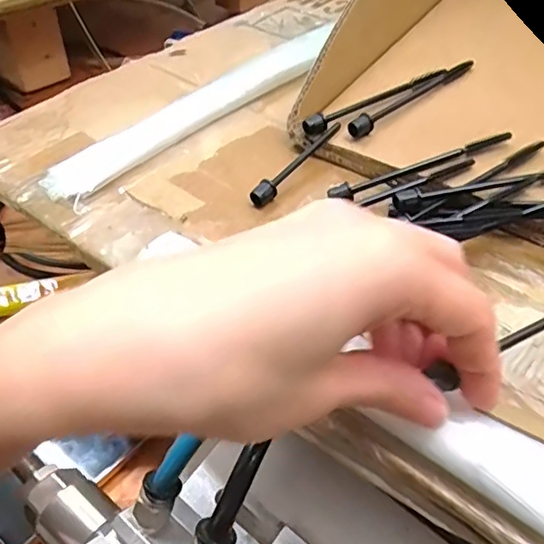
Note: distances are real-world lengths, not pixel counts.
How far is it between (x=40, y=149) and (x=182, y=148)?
8.7 cm

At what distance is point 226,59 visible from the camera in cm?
40.8

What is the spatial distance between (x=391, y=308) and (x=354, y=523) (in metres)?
0.153

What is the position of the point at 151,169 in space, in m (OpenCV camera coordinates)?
(-0.069, -0.058, 0.316)

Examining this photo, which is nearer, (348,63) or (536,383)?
(536,383)

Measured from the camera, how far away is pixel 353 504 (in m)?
0.256

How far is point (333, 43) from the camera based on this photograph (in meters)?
0.333

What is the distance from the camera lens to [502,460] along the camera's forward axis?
0.575 ft

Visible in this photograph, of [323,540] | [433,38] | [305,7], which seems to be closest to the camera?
[323,540]

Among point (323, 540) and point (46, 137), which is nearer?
point (323, 540)

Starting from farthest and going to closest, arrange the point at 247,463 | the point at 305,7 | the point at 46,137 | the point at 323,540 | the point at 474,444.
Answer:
the point at 305,7 > the point at 46,137 > the point at 323,540 > the point at 247,463 > the point at 474,444

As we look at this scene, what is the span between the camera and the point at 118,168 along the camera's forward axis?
310mm

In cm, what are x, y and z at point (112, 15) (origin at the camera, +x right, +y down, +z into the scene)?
(-23.8, -38.4, 83.0)

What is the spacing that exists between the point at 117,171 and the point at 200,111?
0.233ft

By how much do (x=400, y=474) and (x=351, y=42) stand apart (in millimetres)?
260

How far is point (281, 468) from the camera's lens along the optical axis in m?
0.264

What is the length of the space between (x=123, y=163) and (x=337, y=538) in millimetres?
222

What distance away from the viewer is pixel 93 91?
0.391 metres

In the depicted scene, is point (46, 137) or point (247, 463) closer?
point (247, 463)

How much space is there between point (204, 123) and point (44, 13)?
403mm

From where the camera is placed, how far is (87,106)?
37.4cm

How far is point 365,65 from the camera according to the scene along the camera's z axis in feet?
1.181

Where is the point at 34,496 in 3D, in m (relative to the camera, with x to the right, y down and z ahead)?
(-0.101, 0.095, 0.235)
